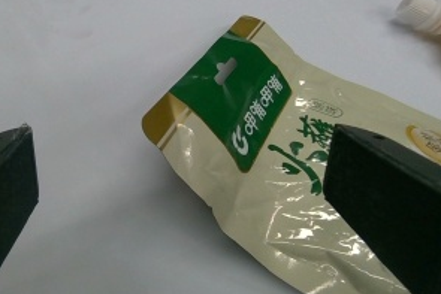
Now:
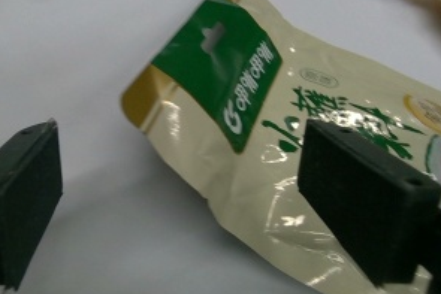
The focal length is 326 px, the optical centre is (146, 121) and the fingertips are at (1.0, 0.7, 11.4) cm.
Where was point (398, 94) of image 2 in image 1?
[401, 125]
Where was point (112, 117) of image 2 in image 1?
[136, 136]
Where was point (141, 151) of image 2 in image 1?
[157, 165]
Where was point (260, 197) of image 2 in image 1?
[262, 212]
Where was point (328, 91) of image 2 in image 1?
[332, 120]
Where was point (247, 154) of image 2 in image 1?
[252, 173]
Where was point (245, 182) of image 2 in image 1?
[249, 197]
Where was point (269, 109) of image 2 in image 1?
[276, 135]
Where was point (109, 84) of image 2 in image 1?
[134, 108]
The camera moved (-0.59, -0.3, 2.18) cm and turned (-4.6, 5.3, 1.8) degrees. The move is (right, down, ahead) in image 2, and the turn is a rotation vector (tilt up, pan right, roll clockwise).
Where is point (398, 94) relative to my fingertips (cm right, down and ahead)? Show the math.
Match in image 1: (401, 125)
Lens distortion: small
Without the rotation = (401, 125) rotated by (4.6, -5.3, -1.8) degrees = (356, 92)
Parallax in x = 356 - 398 = -42 px
Pixels from centre = 356 - 146 = 210 px
Depth = (focal length × move right - pixels from centre × move ahead) / parallax = (326 × (-0.59) - 210 × 2.18) / (-42) = (-192.34 - 457.8) / (-42) = -650.14 / (-42) = 15.5 cm
Right of the camera = (x - centre x) × depth / focal length = (398 - 146) × 15.5 / 326 = 12.0 cm
Down from the camera = (y - centre y) × depth / focal length = (94 - 121) × 15.5 / 326 = -1.3 cm
From the fingertips = (right, down, depth) - fingertips = (12.0, -1.3, 15.5) - (1.0, 0.7, 11.4) = (11.0, -2.0, 4.1) cm
Between the fingers? no
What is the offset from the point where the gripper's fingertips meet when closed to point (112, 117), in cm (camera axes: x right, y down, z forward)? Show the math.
Match in image 1: (136, 136)
Lens distortion: small
Without the rotation = (136, 136) rotated by (4.6, -5.3, -1.8) degrees = (106, 111)
Parallax in x = 106 - 112 = -6 px, too small to triangulate
Depth ≈ 13.9 cm
Right of the camera = (x - centre x) × depth / focal length = (112 - 146) × 13.9 / 326 = -1.4 cm
Down from the camera = (y - centre y) × depth / focal length = (117 - 121) × 13.9 / 326 = -0.2 cm
From the fingertips = (right, down, depth) - fingertips = (-1.4, -0.2, 13.9) - (1.0, 0.7, 11.4) = (-2.4, -0.9, 2.5) cm
Between the fingers? no
